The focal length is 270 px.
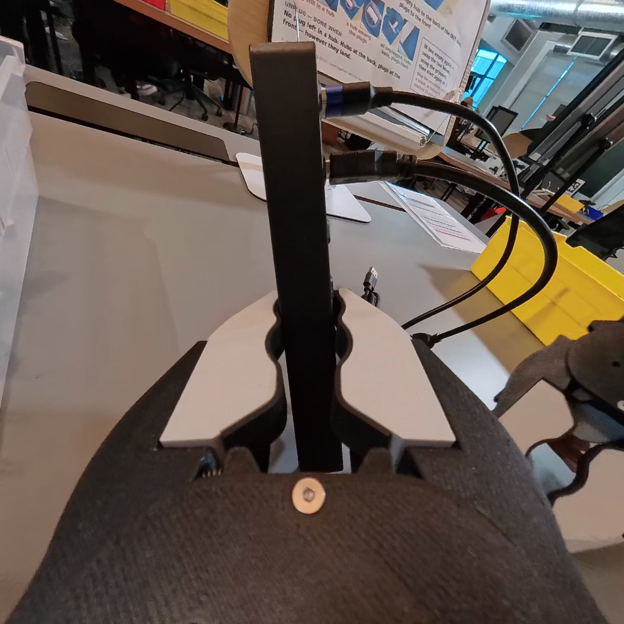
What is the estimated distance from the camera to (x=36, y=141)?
286mm

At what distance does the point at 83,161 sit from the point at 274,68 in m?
0.33

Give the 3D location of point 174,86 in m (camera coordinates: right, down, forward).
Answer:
(-1.442, -2.366, 2.847)

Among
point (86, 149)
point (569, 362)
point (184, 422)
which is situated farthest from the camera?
point (86, 149)

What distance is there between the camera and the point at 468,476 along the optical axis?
57 millimetres

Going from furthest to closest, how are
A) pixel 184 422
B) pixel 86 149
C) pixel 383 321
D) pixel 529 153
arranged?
pixel 529 153 → pixel 86 149 → pixel 383 321 → pixel 184 422

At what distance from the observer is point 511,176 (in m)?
0.15

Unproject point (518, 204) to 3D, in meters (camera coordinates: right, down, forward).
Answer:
(0.082, -0.043, 0.107)

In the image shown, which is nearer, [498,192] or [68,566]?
[68,566]

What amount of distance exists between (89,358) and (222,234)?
0.18m

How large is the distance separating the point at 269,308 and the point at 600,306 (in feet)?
1.46

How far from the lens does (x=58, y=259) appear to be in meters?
0.20

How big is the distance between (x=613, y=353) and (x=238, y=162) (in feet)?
1.61

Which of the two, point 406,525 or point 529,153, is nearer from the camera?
point 406,525

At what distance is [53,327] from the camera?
165mm

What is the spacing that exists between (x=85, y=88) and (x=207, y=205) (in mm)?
335

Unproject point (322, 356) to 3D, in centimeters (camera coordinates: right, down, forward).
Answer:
(0.4, 1.8, 11.2)

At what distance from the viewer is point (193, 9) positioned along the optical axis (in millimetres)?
1169

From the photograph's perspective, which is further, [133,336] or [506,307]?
[506,307]

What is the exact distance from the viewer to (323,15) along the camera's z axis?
0.28m

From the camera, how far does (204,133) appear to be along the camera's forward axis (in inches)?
19.20

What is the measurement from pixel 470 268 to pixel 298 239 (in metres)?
0.50
